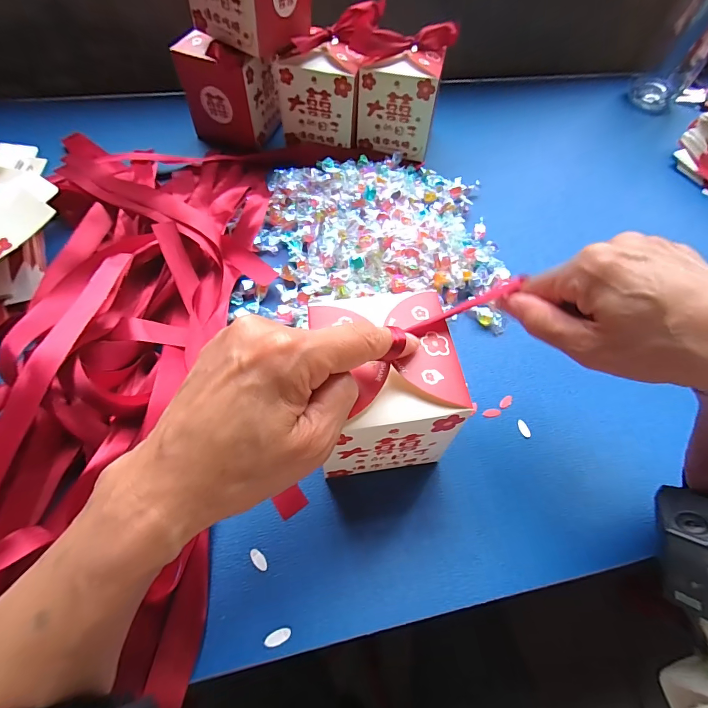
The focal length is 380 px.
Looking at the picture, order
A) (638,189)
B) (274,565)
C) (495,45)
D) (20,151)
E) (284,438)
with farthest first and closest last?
(495,45) → (638,189) → (20,151) → (274,565) → (284,438)

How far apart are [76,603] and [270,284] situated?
24.5cm

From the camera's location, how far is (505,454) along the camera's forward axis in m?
0.269

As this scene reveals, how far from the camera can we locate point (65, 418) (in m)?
0.233

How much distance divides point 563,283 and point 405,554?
178 mm

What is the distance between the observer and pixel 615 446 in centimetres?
27.1

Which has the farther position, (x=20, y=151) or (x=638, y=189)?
(x=638, y=189)

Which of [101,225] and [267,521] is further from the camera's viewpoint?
[101,225]

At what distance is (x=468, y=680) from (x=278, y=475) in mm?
498

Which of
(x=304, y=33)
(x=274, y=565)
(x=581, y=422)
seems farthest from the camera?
(x=304, y=33)

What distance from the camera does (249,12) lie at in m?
0.331

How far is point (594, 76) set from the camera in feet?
1.959

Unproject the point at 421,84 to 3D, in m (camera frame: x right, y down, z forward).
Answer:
(0.067, -0.270, 0.381)

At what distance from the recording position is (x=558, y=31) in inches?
21.98

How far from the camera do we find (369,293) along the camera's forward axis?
30.4cm

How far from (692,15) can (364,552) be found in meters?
0.765

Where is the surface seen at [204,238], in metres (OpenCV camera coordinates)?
(-0.122, -0.095, 0.311)

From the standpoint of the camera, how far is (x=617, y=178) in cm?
46.4

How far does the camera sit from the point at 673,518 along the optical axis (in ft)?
0.575

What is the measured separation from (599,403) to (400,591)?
204mm

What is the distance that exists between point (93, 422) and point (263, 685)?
0.416 m

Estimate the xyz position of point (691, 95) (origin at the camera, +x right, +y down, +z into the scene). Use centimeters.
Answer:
(52.0, -39.8, 58.6)

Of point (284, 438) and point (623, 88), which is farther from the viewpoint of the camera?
point (623, 88)
